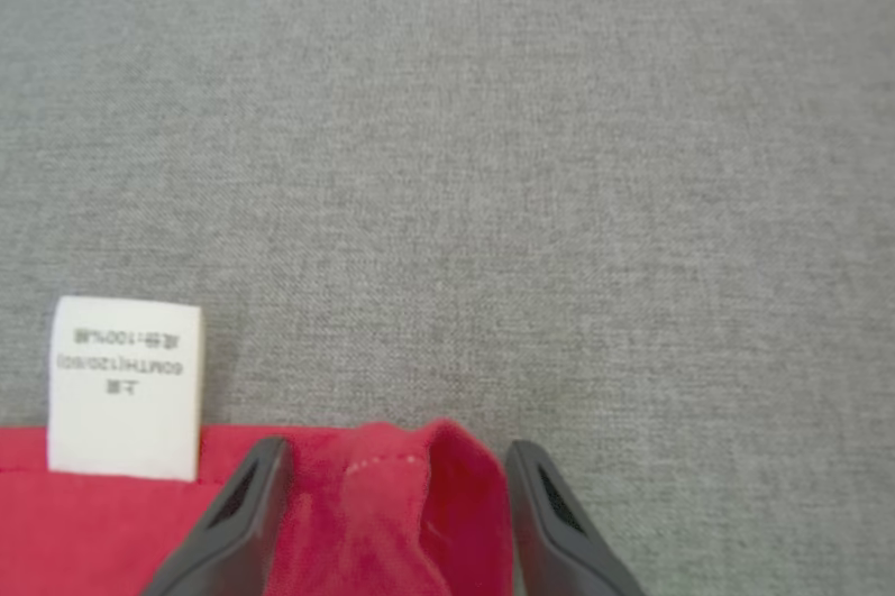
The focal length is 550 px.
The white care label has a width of three centimetres.
